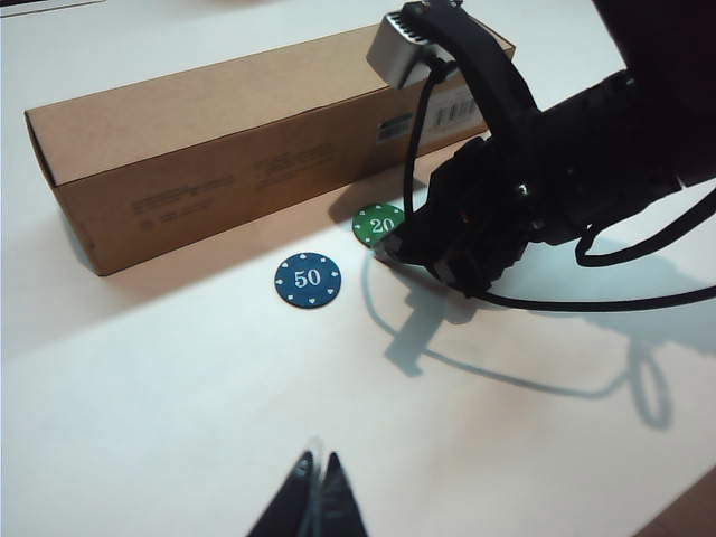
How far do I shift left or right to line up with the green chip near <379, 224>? Probably 1.5 cm right.
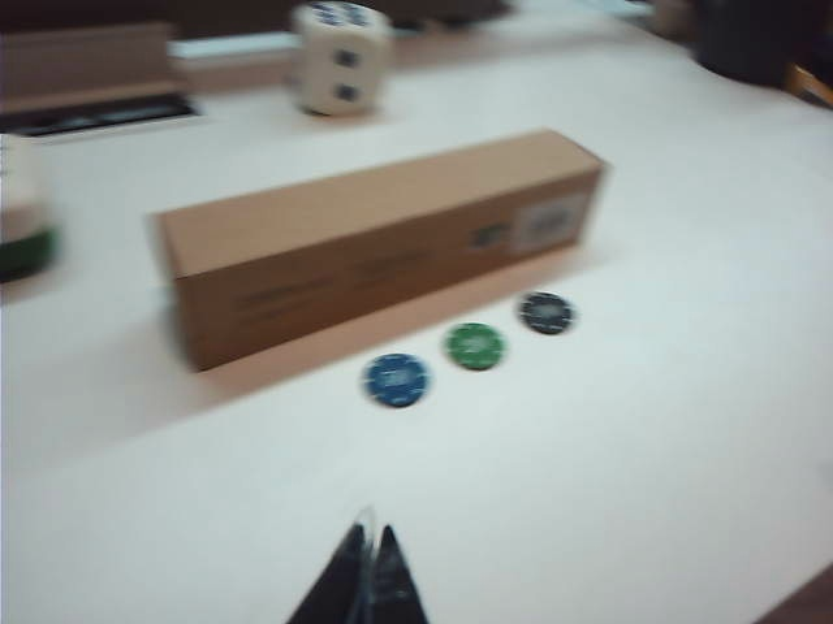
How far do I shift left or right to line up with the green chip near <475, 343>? Probably 3.7 cm right.
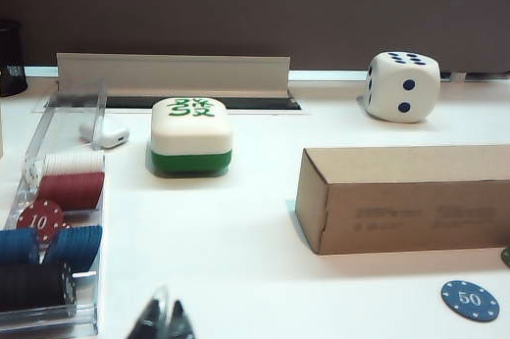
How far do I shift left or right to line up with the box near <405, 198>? Probably 16.4 cm right.
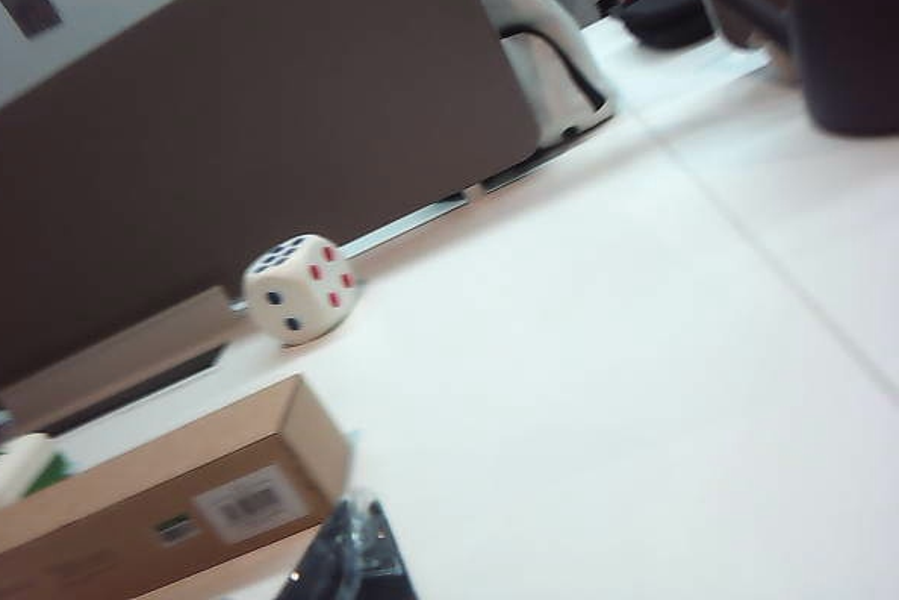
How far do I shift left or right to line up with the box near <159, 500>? Probably 15.5 cm left.
